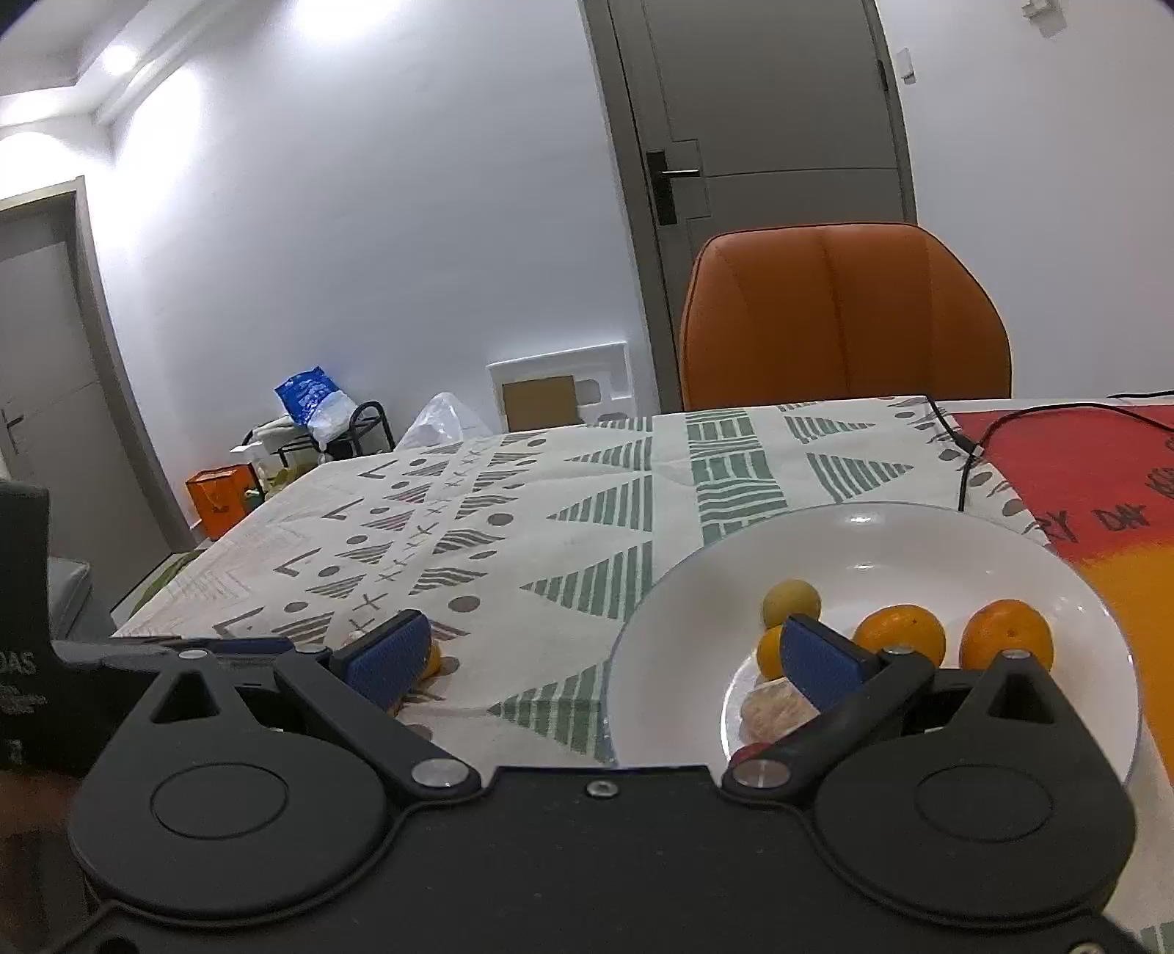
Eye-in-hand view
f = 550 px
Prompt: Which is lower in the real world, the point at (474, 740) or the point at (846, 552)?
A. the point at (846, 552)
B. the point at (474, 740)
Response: B. the point at (474, 740)

